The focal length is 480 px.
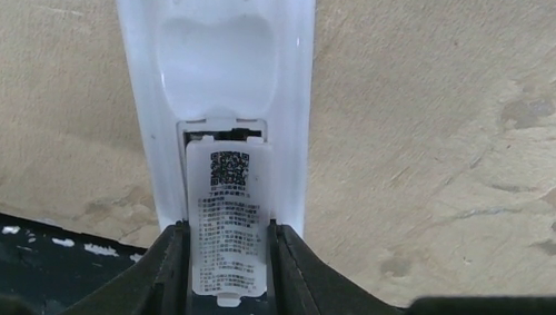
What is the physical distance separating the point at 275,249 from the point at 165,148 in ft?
0.144

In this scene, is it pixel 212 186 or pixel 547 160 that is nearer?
pixel 212 186

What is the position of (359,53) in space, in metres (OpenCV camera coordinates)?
(0.023, -0.030, 0.141)

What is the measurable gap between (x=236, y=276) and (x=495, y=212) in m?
0.099

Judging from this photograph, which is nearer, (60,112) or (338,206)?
(60,112)

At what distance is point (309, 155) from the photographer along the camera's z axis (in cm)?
16.4

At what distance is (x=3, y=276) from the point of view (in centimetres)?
19.4

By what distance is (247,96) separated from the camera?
0.124m

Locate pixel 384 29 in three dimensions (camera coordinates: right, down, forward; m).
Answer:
(0.029, -0.036, 0.137)

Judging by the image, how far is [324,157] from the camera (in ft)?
0.541

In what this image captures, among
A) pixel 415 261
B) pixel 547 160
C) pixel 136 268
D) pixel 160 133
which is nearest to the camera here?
pixel 136 268

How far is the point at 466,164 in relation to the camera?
0.169 meters

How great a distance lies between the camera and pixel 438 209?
0.182m

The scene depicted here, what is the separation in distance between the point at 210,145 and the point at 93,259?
9.3cm

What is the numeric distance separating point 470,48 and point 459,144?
35 millimetres

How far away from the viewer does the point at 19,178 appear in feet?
0.542

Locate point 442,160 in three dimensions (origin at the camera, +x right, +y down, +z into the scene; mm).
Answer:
(55, 1, 168)

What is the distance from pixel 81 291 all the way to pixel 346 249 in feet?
0.370

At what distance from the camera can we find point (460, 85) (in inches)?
5.89

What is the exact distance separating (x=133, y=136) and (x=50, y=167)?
3.4 cm

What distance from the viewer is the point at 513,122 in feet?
0.523

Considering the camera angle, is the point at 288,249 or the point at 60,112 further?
the point at 60,112

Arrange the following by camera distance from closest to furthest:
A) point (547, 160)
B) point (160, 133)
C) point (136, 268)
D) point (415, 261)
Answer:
1. point (136, 268)
2. point (160, 133)
3. point (547, 160)
4. point (415, 261)
